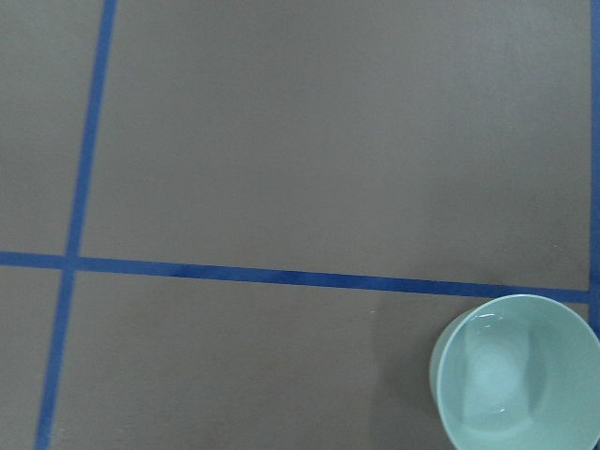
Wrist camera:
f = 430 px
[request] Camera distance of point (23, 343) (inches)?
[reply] 12.0 in.
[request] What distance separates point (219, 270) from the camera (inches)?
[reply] 12.6 in.
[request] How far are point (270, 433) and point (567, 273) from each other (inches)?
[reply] 10.2 in.
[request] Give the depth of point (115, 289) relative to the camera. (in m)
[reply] 0.313 m.
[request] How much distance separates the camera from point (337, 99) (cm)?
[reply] 34.0 cm.
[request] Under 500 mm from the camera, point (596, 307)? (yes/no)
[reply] Yes.
